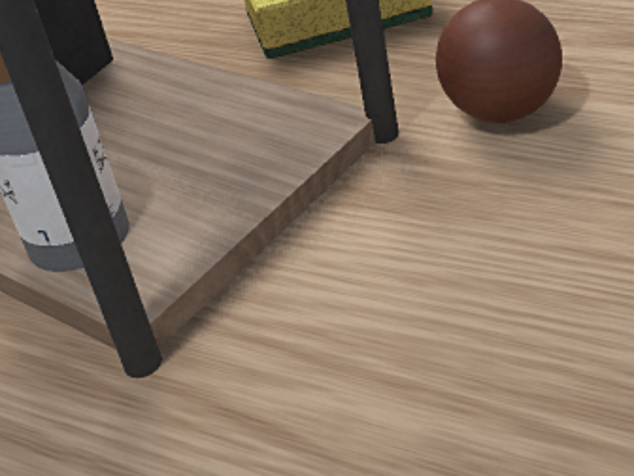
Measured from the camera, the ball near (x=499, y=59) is 18.7 inches away.
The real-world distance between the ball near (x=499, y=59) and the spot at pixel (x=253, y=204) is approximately 5.2 inches.
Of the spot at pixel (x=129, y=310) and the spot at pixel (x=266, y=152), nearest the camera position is the spot at pixel (x=129, y=310).
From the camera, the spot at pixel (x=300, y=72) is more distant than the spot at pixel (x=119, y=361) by 6.0 inches.
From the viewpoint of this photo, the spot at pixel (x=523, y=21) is 18.8 inches away.
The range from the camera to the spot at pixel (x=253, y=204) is 18.8 inches.
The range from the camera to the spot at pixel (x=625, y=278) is 16.5 inches.
